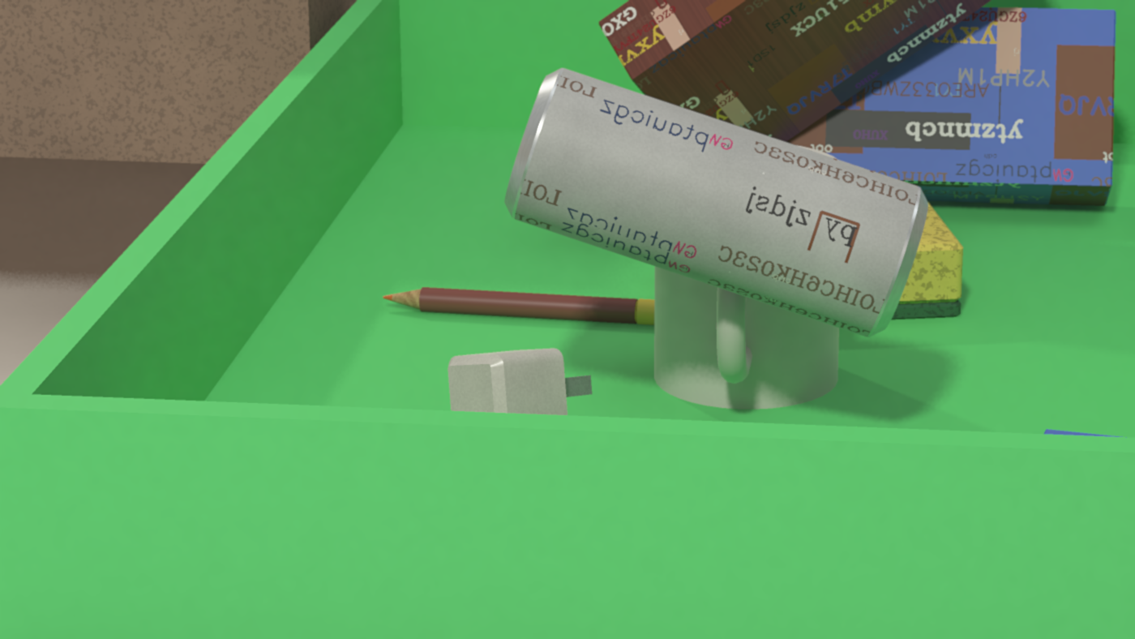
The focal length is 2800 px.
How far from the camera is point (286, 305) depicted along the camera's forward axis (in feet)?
3.678

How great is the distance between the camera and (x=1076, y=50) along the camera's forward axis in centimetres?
122.0

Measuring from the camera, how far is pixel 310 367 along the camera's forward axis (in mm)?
1051

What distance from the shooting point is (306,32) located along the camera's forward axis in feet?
4.273

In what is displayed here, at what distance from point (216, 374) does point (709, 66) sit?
26.3 centimetres

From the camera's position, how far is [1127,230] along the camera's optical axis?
1.207m

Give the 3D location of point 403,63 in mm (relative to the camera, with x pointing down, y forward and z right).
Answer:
(-126, 1374, -81)

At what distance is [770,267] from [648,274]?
24.2 cm

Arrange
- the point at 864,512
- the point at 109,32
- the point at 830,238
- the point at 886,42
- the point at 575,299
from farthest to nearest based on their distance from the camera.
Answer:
the point at 109,32 → the point at 886,42 → the point at 575,299 → the point at 830,238 → the point at 864,512

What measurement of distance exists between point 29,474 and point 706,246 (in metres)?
0.236

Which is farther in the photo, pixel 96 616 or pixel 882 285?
pixel 882 285

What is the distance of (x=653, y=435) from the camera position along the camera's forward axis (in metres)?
0.786

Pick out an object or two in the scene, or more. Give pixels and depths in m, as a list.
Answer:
- can (717, 203): 0.911 m
- pen (528, 305): 1.098 m

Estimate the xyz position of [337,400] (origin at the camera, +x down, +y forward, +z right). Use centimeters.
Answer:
(2.9, 101.8, -8.4)

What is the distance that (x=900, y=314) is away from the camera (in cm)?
109.7

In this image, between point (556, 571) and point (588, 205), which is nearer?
point (556, 571)

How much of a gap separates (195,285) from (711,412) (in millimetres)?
190

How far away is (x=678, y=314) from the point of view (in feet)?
3.304
